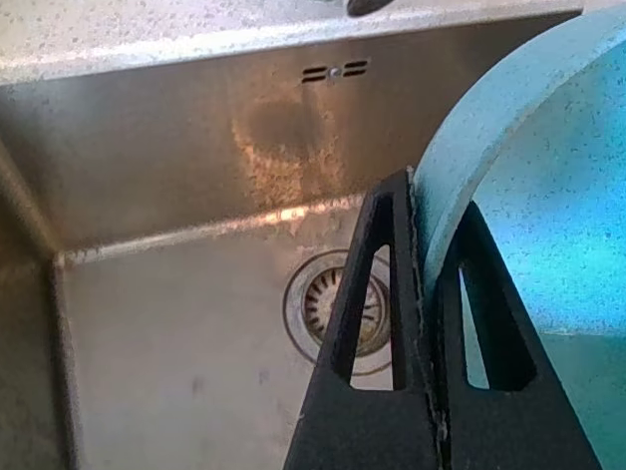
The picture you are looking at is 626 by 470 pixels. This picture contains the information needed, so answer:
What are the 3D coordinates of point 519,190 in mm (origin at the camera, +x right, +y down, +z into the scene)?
(55, -12, 168)

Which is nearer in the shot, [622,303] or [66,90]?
[622,303]

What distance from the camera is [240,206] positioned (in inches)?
21.41

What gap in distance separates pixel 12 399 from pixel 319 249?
0.865ft

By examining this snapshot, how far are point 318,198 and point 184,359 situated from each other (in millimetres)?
176

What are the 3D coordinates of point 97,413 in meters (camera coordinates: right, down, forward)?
(-0.155, 0.129, 0.479)

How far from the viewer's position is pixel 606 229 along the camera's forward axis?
0.575 ft

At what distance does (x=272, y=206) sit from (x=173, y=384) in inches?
6.54

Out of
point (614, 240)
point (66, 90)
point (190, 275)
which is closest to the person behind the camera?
point (614, 240)

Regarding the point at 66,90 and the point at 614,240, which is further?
the point at 66,90

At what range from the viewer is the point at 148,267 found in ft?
1.76

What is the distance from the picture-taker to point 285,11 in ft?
1.36

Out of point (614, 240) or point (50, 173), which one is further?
point (50, 173)

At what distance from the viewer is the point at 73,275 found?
52.7 cm

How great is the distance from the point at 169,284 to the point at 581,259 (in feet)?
1.32

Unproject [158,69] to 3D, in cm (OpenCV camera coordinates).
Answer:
(-9.3, -10.0, 39.6)

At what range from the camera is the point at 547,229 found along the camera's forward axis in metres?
0.18

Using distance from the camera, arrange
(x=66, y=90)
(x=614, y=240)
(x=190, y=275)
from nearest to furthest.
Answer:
(x=614, y=240) → (x=66, y=90) → (x=190, y=275)

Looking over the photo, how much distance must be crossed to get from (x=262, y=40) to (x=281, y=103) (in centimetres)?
5.7

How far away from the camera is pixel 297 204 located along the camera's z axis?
0.56 m

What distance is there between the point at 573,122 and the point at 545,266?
43 mm

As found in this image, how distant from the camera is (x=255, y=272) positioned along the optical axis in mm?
542

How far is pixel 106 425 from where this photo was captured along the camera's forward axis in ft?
1.56
